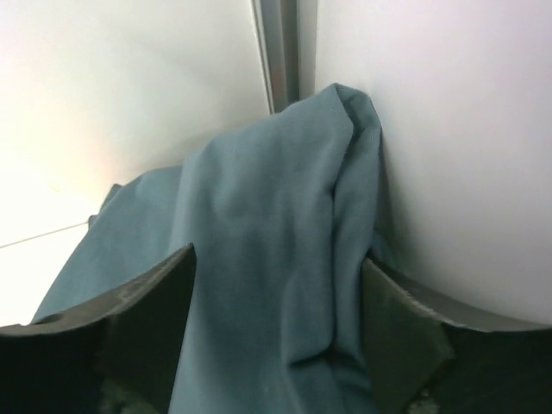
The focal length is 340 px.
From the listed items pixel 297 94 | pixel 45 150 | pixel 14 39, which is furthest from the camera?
pixel 45 150

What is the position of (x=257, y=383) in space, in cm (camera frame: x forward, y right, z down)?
(13.2, -0.7, 6.9)

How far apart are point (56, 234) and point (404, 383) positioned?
403mm

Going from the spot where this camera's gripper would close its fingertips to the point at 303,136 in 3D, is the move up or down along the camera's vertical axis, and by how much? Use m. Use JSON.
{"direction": "up", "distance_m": 0.052}

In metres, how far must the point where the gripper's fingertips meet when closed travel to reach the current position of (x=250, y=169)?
0.04

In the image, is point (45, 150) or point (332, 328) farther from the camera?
point (45, 150)

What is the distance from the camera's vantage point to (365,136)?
13.8cm

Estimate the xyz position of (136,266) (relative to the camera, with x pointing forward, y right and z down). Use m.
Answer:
(0.212, -0.087, 0.037)

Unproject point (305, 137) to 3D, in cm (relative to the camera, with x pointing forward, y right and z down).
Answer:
(14.6, 1.4, -3.0)

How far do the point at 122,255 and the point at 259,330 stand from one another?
4.91 inches

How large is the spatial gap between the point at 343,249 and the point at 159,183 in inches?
6.19

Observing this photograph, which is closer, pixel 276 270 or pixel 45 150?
pixel 276 270

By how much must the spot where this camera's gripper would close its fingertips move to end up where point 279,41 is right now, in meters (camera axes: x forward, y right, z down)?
(0.039, 0.005, -0.114)

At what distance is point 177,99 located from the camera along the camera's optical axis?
0.781ft

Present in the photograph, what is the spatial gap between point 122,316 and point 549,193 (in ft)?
0.31

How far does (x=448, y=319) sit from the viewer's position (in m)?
0.07

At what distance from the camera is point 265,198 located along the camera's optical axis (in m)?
0.15

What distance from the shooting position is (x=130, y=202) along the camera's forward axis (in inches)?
9.42

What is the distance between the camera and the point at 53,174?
28.0cm

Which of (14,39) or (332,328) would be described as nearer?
(332,328)

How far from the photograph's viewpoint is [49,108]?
0.703 feet

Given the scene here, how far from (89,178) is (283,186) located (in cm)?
22.8

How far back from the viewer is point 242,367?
0.13 m

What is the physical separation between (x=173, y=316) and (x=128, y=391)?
0.04 m

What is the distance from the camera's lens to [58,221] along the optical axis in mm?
358

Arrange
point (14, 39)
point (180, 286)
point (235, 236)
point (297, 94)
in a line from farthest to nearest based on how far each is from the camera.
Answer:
1. point (297, 94)
2. point (14, 39)
3. point (235, 236)
4. point (180, 286)

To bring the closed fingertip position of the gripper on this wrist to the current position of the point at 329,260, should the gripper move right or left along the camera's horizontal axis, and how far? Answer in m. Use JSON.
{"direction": "right", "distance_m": 0.024}
